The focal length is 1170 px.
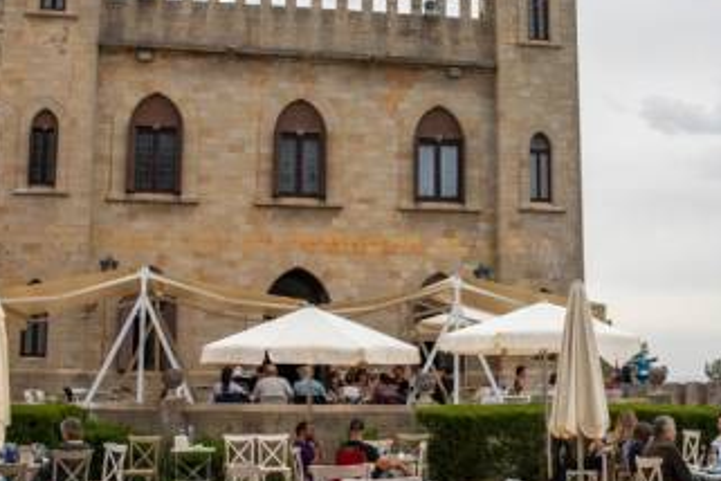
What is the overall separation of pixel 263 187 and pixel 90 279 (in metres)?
5.14

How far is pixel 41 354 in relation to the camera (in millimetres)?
24569

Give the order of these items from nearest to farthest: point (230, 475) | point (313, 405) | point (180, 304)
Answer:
1. point (230, 475)
2. point (313, 405)
3. point (180, 304)

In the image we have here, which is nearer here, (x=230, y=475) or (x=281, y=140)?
(x=230, y=475)

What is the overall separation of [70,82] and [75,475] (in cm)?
1397

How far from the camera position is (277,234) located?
2584 cm

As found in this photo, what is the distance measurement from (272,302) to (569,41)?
9.98 m

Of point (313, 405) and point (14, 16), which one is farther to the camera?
point (14, 16)

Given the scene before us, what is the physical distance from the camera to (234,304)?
22083 mm

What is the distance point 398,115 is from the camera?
26.6 meters

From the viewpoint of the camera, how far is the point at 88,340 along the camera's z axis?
2440 cm

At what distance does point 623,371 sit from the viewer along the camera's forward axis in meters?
25.4

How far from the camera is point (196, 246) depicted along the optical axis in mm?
25563

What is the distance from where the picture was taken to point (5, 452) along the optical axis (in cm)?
1387

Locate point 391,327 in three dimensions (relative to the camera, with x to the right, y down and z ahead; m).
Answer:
(0.70, 1.87, 25.54)

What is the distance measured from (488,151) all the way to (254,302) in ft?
25.1

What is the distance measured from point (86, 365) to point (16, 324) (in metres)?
1.61

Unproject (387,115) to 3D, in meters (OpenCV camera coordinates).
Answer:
(0.63, -2.84, 26.56)

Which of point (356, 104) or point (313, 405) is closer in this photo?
point (313, 405)

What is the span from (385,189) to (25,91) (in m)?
7.87

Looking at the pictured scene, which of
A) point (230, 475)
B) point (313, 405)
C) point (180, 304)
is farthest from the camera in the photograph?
point (180, 304)

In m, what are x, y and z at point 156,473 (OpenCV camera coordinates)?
(-2.79, 3.20, 16.67)

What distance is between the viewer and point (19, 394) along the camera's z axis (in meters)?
22.0
